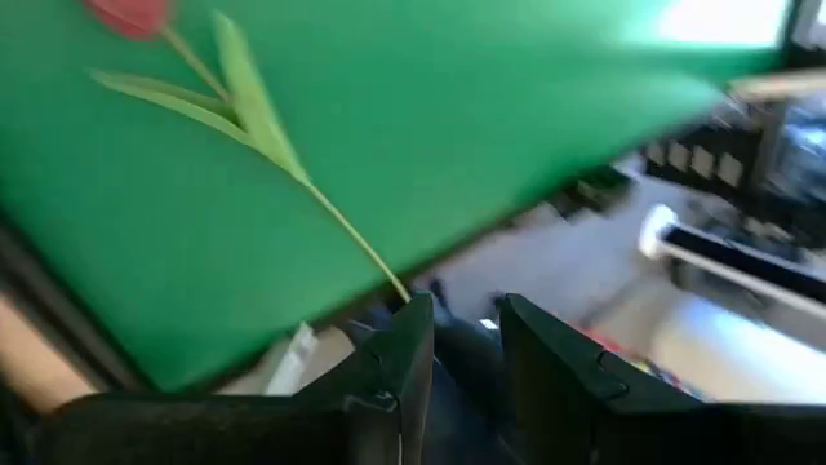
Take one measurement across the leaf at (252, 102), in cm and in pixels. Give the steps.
Actual size: about 2.1 cm
Edges: (235, 110), (268, 95)
Size in the image = sqrt((268 - 235)^2 + (110 - 95)^2) = 36 px
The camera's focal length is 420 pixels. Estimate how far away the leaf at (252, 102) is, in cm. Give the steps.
Distance = focal length * actual size / size in the image = 420 * 2.1 / 36 = 24.5 cm
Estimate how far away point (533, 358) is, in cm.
7.5
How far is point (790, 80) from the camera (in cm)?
54.8
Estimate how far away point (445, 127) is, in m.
0.33
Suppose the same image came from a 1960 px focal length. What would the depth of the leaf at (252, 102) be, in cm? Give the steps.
Distance = focal length * actual size / size in the image = 1960 * 2.1 / 36 = 114.3 cm
